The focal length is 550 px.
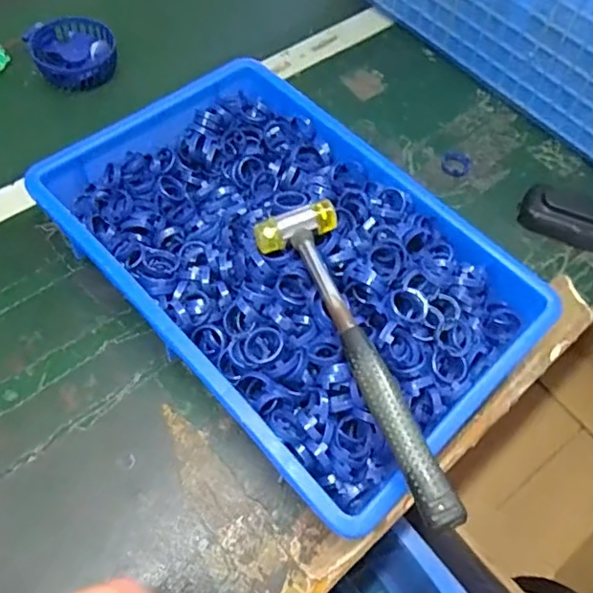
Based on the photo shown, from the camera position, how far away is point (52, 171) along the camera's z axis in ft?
1.445

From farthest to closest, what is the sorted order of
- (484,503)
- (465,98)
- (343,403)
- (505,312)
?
(484,503) > (465,98) > (505,312) > (343,403)

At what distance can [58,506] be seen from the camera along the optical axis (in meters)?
0.381

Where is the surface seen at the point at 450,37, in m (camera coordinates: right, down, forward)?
(0.175, -0.293, 0.619)

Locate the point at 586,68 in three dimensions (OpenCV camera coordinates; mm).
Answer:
(274, -215, 517)

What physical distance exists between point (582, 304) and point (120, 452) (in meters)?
0.406

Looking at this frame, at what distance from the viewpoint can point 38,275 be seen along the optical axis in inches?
18.09

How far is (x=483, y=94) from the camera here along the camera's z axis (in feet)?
2.031

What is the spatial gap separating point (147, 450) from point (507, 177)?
432 mm

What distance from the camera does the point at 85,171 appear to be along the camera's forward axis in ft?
1.528

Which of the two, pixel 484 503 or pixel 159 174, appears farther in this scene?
pixel 484 503

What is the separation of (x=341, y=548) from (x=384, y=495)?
0.068 meters

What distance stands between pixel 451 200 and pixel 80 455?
0.402 metres

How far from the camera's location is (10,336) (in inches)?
17.00

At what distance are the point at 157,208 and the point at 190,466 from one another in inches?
8.44

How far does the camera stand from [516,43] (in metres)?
0.559

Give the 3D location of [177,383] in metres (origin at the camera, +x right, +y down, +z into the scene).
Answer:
(-0.093, 0.067, 0.426)

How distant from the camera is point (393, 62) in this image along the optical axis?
0.635 m

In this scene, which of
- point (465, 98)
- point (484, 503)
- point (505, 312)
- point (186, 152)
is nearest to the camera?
point (505, 312)

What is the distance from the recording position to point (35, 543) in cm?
37.1

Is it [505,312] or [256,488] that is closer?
[256,488]

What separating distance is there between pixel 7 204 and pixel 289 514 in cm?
36.5

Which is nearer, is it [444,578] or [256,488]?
[256,488]
